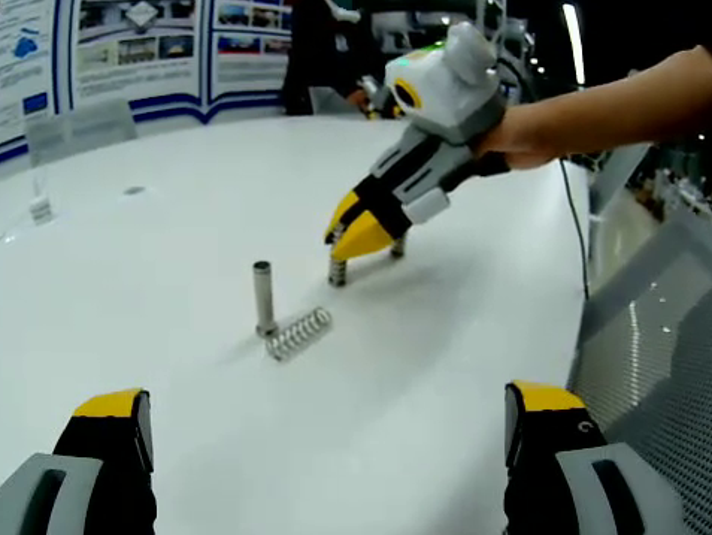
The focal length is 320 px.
- Between the point at x=351, y=227 and the point at x=260, y=372, which is at greater depth?
- The point at x=351, y=227.
- Please determine how far apart the point at x=438, y=310 and the point at x=260, y=372 are. Roughly is fine.
- 15 centimetres.
- I need to know which is nearer the camera, the point at x=261, y=247 or the point at x=438, y=310.
- The point at x=438, y=310.
- what's the real distance the point at x=79, y=290 to the point at x=223, y=181
Roughly is fine.
- 32 centimetres.
- Find the depth of the point at x=79, y=290. Roughly is fine.
- 21 centimetres.
